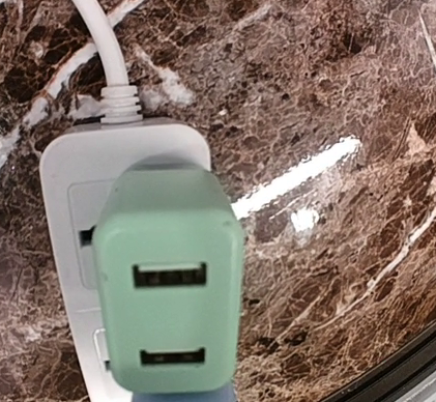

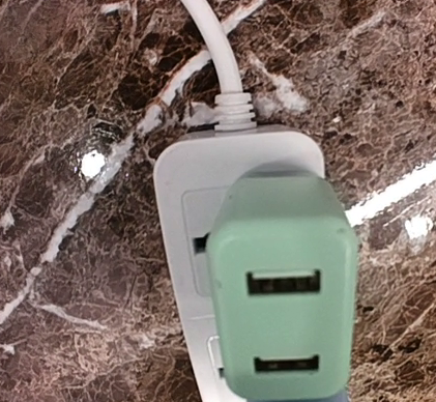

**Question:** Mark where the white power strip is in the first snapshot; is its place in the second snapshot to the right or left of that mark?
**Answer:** right

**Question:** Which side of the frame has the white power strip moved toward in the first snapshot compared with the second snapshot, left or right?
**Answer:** left

